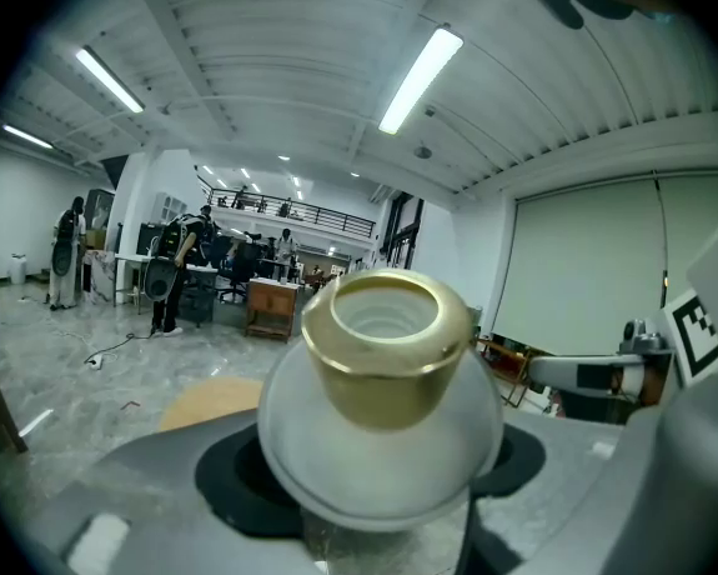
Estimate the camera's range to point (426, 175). 247.5 cm
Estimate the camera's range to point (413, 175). 255.8 cm
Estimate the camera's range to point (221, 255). 282.8 cm
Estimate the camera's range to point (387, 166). 247.6 cm
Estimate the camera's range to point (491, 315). 190.1 cm
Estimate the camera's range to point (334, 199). 634.4 cm
